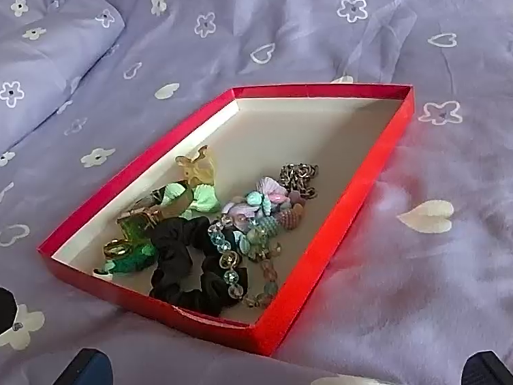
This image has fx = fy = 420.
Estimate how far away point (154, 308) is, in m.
0.216
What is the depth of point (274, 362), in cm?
16.5
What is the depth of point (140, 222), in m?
0.281
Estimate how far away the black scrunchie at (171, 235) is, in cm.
25.3
